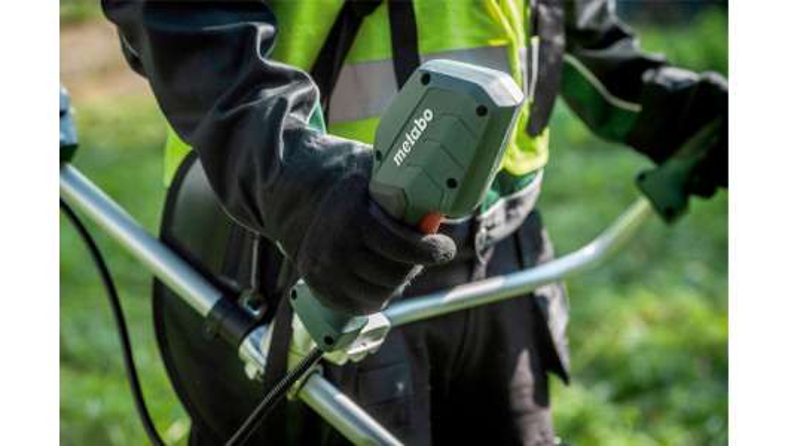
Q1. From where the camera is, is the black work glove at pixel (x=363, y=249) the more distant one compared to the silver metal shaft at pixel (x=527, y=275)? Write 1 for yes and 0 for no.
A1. 0

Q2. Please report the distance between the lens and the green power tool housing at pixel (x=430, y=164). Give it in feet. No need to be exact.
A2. 4

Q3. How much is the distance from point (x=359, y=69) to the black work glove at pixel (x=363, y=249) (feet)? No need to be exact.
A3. 1

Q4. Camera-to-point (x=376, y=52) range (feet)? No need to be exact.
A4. 4

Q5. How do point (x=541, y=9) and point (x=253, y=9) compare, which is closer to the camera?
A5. point (x=253, y=9)

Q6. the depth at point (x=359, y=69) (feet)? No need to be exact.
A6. 5

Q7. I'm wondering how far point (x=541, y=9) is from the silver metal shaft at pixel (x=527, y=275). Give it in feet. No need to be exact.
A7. 1

